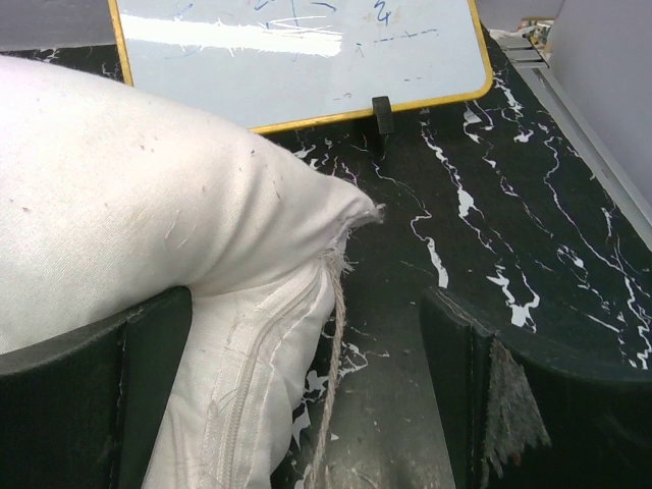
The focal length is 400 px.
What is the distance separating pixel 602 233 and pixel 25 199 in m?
0.320

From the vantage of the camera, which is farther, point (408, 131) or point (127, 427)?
point (408, 131)

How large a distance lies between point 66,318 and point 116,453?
0.036 m

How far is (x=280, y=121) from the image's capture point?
1.032 ft

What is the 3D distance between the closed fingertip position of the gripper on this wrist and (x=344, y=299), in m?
0.101

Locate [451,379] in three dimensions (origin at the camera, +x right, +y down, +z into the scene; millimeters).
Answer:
(36, 38, 116)

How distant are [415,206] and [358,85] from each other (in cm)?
11.4

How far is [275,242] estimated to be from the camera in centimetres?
14.7

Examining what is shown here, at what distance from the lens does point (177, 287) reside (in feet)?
0.456

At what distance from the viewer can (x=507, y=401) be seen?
0.083 metres

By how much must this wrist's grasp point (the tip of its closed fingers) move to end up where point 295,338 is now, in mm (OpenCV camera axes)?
(-4, 18, 6)

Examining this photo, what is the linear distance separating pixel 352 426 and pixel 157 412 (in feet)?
0.372

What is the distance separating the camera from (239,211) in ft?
0.431

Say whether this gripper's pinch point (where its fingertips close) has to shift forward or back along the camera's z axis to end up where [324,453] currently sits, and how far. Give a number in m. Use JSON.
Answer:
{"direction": "forward", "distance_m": 0.045}

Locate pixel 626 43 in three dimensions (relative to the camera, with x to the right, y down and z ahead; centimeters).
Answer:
(27.6, -18.9, 36.6)

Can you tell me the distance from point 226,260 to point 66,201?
0.050m

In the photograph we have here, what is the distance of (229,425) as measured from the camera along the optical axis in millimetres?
132

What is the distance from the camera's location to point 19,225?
10.0cm

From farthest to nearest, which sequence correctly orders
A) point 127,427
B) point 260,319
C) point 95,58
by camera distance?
point 95,58, point 260,319, point 127,427

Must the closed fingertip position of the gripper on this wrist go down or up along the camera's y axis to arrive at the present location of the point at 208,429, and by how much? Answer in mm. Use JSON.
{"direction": "down", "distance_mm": 42}

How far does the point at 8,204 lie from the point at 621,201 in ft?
1.178

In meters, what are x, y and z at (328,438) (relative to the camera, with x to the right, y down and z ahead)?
(0.001, 0.095, 0.199)

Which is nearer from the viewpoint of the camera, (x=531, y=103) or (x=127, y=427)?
(x=127, y=427)

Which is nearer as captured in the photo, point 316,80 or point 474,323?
point 474,323

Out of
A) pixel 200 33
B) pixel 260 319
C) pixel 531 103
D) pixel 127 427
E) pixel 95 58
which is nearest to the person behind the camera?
pixel 127 427

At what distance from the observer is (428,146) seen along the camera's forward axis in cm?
33.6

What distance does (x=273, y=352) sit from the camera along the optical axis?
0.484 ft
